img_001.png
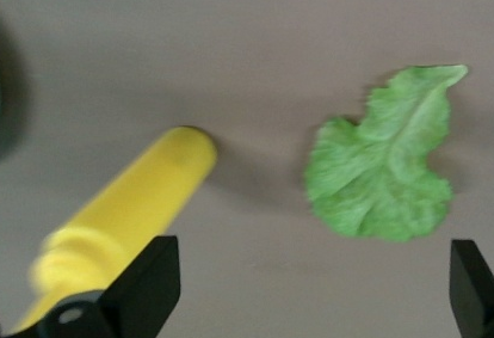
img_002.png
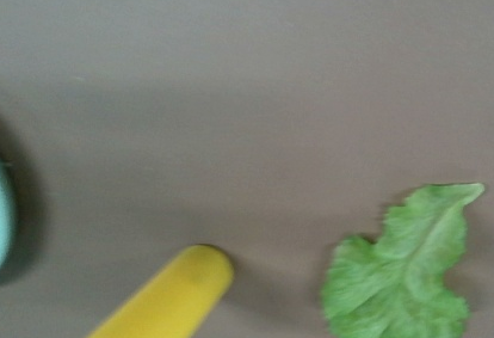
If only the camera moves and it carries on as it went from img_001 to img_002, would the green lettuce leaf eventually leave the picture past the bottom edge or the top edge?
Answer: the bottom edge
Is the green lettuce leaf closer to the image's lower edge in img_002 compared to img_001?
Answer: yes
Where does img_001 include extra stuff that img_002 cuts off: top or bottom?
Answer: bottom
